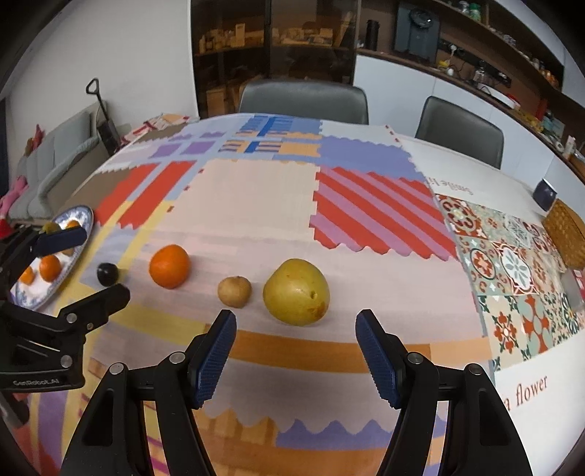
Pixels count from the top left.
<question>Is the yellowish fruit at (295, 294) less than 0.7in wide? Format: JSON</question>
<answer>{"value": false}</answer>
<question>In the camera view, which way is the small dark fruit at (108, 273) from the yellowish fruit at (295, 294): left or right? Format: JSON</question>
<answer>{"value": "left"}</answer>
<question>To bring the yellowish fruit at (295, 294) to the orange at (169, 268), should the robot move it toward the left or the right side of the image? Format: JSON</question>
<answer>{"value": "left"}</answer>
